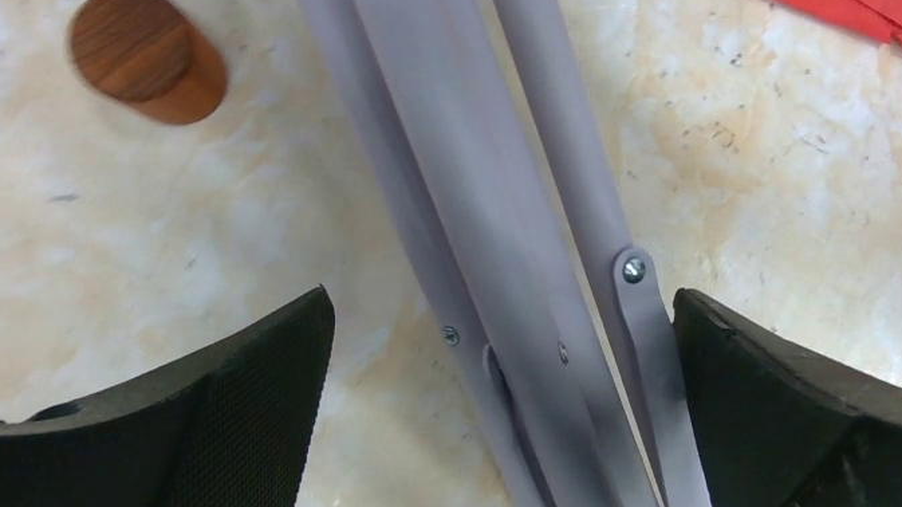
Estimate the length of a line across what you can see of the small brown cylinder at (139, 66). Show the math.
True size ≈ 2.7 cm
Opposite edges: (111, 97), (185, 18)
Size in the image = √((185 - 111)² + (97 - 18)²) = 108 px
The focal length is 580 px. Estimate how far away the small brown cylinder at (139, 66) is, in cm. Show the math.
Depth = focal length · true size / size in the image = 580 · 2.7 / 108 = 14.5 cm
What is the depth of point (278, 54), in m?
0.17
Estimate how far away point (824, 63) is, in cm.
20.2
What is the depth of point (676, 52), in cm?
19.4
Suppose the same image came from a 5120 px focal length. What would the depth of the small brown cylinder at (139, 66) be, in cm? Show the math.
Depth = focal length · true size / size in the image = 5120 · 2.7 / 108 = 128.0 cm
